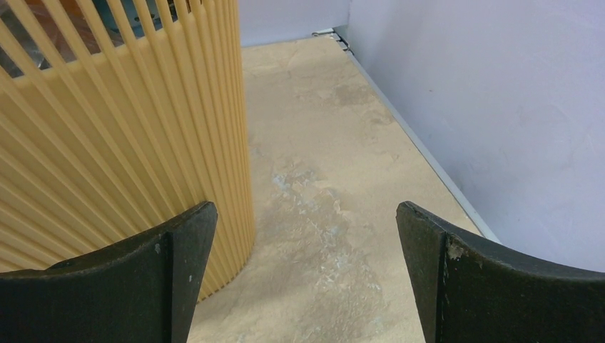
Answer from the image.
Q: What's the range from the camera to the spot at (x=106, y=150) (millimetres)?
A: 105
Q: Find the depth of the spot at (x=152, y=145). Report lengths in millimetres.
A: 115
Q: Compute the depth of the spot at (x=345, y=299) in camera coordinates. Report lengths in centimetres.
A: 23.2
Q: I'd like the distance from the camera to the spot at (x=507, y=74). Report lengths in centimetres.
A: 26.8
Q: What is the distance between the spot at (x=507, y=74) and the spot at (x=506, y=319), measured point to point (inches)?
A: 10.5
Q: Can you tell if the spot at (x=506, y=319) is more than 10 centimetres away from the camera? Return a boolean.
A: False
